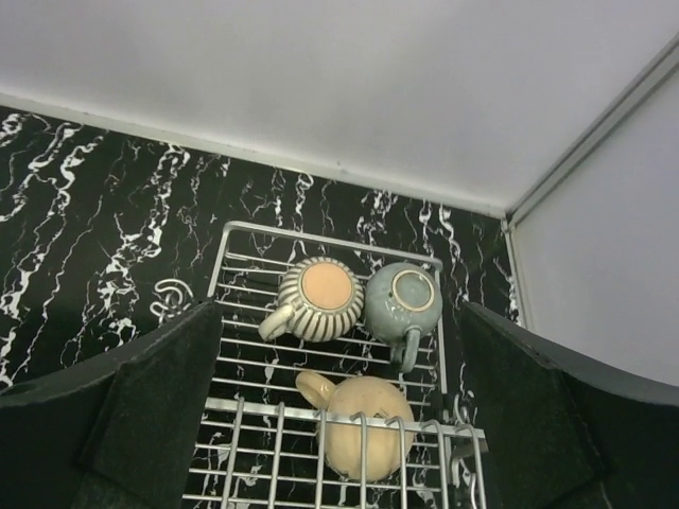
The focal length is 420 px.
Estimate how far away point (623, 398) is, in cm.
6.5
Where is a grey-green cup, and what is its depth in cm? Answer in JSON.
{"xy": [404, 301], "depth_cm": 48.0}
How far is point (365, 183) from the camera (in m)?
0.742
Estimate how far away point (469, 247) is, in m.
0.727
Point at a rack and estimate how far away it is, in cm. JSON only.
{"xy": [258, 458], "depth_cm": 47.6}
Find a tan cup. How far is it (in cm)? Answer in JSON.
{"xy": [373, 397], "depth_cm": 41.2}
